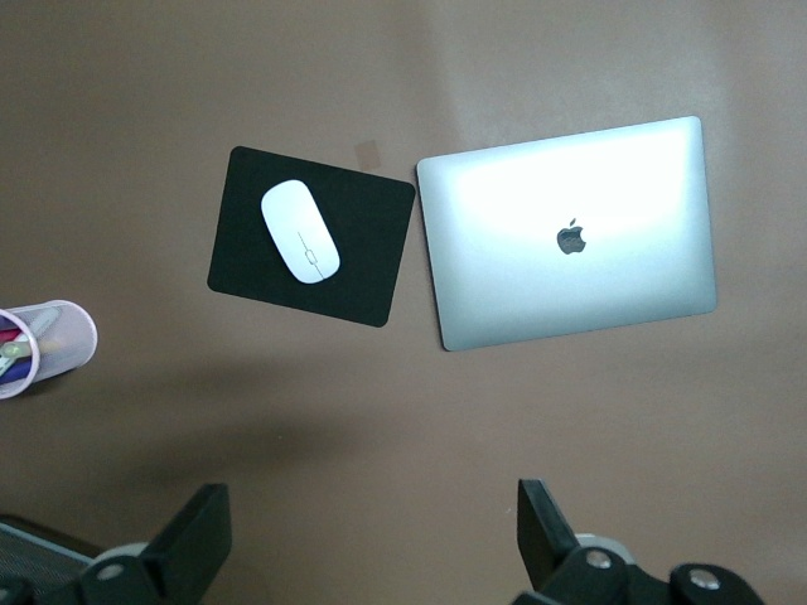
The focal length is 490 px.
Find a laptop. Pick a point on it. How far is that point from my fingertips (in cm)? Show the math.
Where the fingertips would meet: at (376, 492), depth ≈ 16.4 cm
Laptop: at (573, 233), depth ≈ 52.5 cm
Ahead = object depth - fingertip depth = 52.5 - 16.4 = 36.1 cm
Right of the fingertips ≈ 18.9 cm
Down from the fingertips ≈ -14.2 cm
Straight-line distance = √(ahead² + right² + down²) = √(36.1² + 18.9² + (-14.2)²) = 43.2 cm
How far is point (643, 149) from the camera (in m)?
0.51
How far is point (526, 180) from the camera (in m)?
0.52
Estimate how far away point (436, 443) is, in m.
0.56
